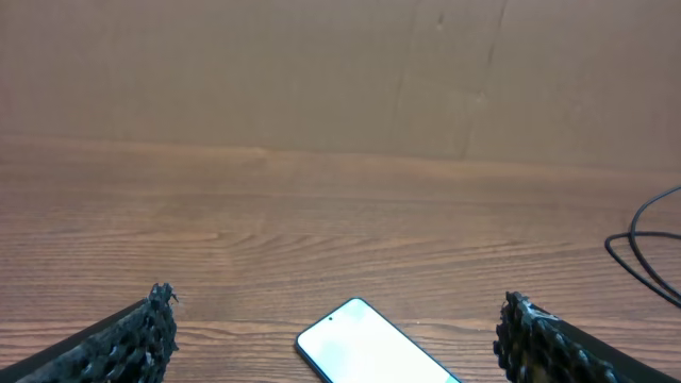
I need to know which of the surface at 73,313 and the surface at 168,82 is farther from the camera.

the surface at 168,82

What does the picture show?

It shows two black gripper fingers over a brown wood-grain surface, with a pale, phone-like rectangle between them and a black cable at the right.

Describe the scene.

A brown wood-grain surface fills most of the view, with a plain brownish panel behind it. A flat, pale rectangular object with rounded corners and a dark edge lies near the bottom centre, between two dark, textured gripper fingers. A thin black cable loops in from the right edge.

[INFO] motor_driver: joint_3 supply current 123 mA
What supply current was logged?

123 mA

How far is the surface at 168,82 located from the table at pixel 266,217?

301 millimetres

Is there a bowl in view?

No, there is no bowl in view.

